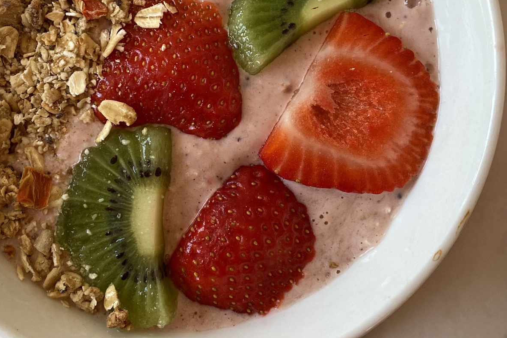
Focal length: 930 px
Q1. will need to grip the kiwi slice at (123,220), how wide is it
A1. 2.5cm.

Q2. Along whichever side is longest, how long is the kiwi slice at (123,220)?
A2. 4.9cm.

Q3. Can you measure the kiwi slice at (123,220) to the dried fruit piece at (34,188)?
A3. 2.3cm.

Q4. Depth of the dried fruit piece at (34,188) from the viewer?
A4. 22.5cm.

